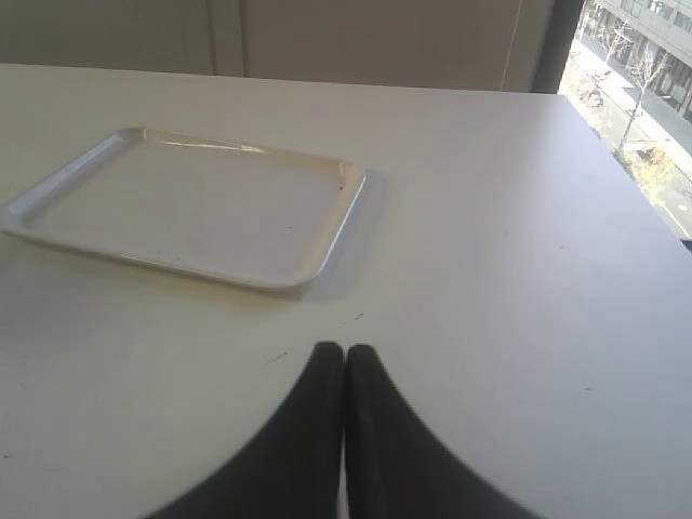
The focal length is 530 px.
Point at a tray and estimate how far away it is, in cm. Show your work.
Pixel: (239, 213)
Endpoints: (46, 178), (340, 231)
Size in pixels = √((340 - 46)² + (231 - 178)²) = 299 px
True size ≈ 26.0 cm
Depth = focal length × true size / size in pixels = 530 × 26.0 / 299 = 46.1 cm
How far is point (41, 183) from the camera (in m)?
0.46
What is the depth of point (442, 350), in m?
0.33
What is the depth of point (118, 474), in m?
0.26
